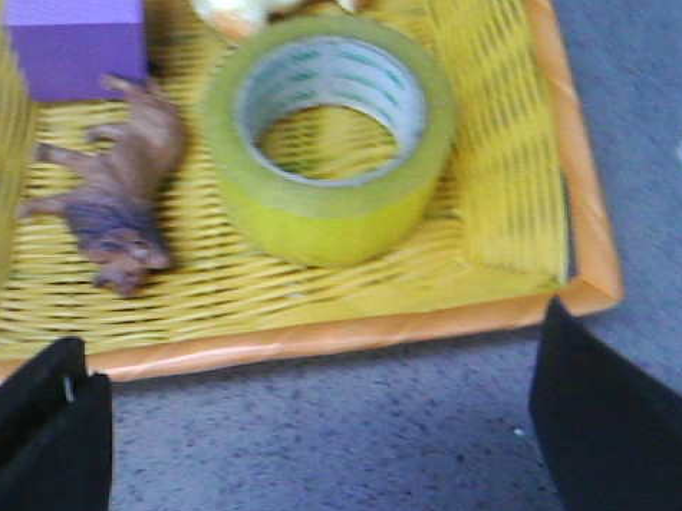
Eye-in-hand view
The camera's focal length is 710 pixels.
> What's the distance between the gripper's fingertips and the purple box at (75, 5) in cm? No need to be exact. Number only.
27
> I need the approach-axis distance from the fingertips to the tape at (305, 62). In cm, please. No need to be exact. Number only.
24
